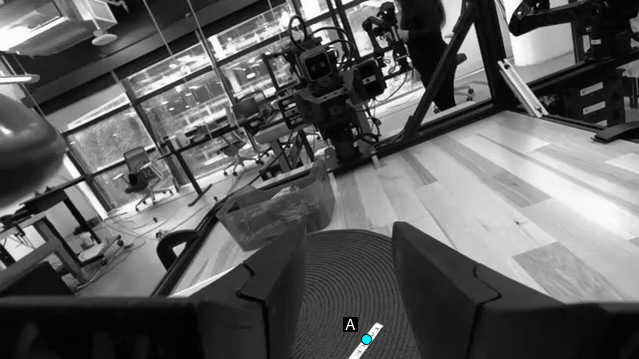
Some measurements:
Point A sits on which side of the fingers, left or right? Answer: right
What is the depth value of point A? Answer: 306 millimeters
